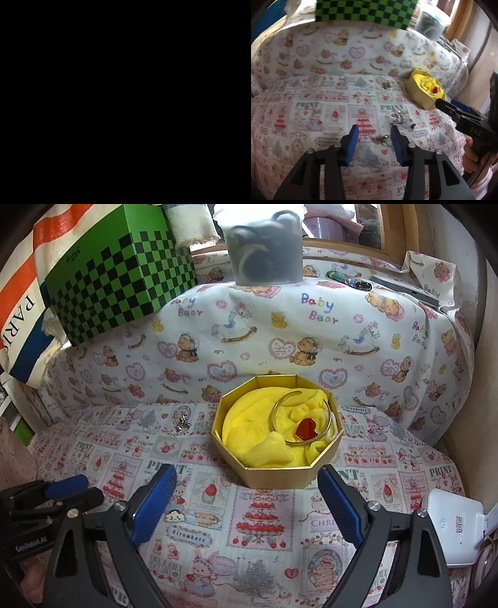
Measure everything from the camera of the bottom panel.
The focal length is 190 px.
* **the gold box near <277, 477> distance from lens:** 143 mm.
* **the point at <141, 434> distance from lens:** 230 mm.
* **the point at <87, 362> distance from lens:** 222 mm.
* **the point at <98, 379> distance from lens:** 245 mm.
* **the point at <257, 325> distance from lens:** 174 mm.
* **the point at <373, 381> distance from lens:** 193 mm.
